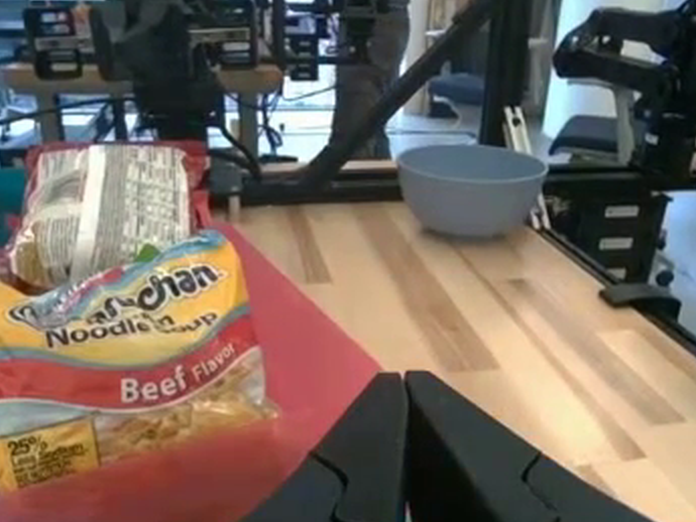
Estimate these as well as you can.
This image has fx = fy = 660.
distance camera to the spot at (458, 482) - 72 mm
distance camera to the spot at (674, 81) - 792 mm
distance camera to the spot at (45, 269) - 357 mm
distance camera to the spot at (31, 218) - 375 mm
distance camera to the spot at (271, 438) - 272 mm
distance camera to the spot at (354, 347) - 336 mm
